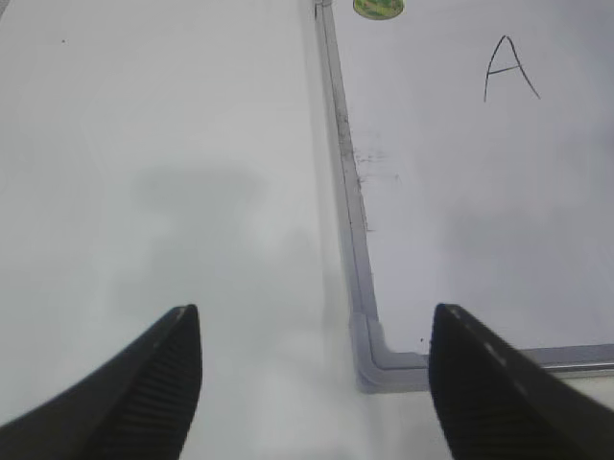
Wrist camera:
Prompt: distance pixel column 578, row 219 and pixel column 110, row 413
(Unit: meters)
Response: 0.361

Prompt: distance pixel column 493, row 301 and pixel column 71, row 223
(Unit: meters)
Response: 0.309

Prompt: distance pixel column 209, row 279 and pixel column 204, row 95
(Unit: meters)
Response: 0.190

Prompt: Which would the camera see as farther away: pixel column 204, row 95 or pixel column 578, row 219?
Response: pixel column 204, row 95

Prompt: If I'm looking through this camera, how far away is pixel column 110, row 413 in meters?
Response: 0.072

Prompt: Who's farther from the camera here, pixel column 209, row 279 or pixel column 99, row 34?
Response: pixel column 99, row 34

